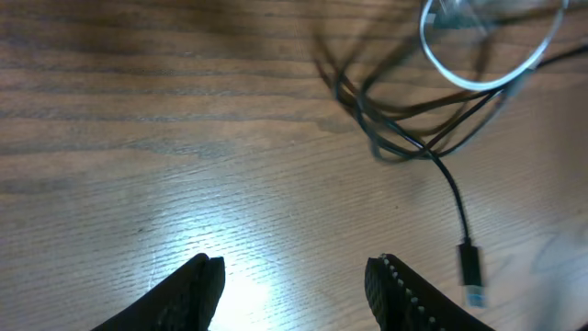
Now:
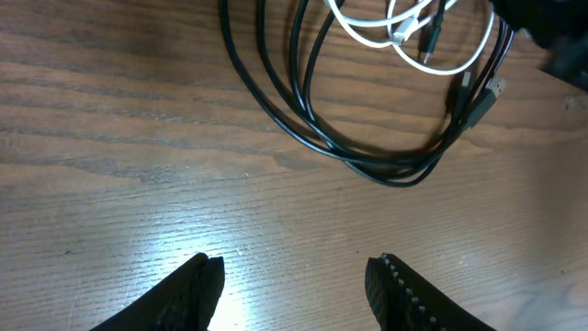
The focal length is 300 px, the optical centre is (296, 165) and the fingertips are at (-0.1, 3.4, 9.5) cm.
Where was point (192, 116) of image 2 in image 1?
[239, 89]
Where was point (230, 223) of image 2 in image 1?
[281, 190]
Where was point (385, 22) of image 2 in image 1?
out of view
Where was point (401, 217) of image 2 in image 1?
[434, 171]
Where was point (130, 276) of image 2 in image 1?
[196, 248]
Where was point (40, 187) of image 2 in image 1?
[110, 170]
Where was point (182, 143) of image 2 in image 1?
[232, 117]
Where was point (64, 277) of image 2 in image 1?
[140, 253]
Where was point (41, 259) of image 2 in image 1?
[118, 239]
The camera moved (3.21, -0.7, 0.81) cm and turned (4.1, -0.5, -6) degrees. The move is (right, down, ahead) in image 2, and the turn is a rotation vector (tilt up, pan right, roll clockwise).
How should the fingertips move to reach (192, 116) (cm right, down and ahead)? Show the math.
Match in image 1: (239, 89)
Lens distortion: small
With the camera's turn undone = (239, 89) rotated by (-4.1, 0.5, 6) degrees = (250, 106)
Disparity in x = 250 - 192 = 58 px
Pixels from centre = 250 - 296 = -46 px
Depth = (focal length * move right - pixels from centre * move ahead) / disparity = (300 * 3.21 - (-46) * 0.81) / 58 = (963 - (-37.26)) / 58 = 1000.26 / 58 = 17.2 cm
Right of the camera = (x - centre x) * depth / focal length = (192 - 296) * 17.2 / 300 = -6.0 cm
Down from the camera = (y - centre y) * depth / focal length = (116 - 165) * 17.2 / 300 = -2.8 cm
From the fingertips = (right, down, depth) - fingertips = (-6.0, -2.8, 17.2) - (-0.1, 3.4, 9.5) = (-5.9, -6.2, 7.7) cm
Would the fingertips close on that exact spot? no
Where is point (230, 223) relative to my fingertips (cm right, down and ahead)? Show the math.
Match in image 1: (281, 190)
Lens distortion: small
With the camera's turn undone = (281, 190) rotated by (-4.1, 0.5, 6) degrees = (280, 210)
Disparity in x = 280 - 230 = 50 px
Pixels from centre = 280 - 296 = -16 px
Depth = (focal length * move right - pixels from centre * move ahead) / disparity = (300 * 3.21 - (-16) * 0.81) / 50 = (963 - (-12.96)) / 50 = 975.96 / 50 = 19.5 cm
Right of the camera = (x - centre x) * depth / focal length = (230 - 296) * 19.5 / 300 = -4.3 cm
Down from the camera = (y - centre y) * depth / focal length = (223 - 165) * 19.5 / 300 = 3.8 cm
From the fingertips = (right, down, depth) - fingertips = (-4.3, 3.8, 19.5) - (-0.1, 3.4, 9.5) = (-4.2, 0.4, 10.0) cm
Would the fingertips close on that exact spot? no
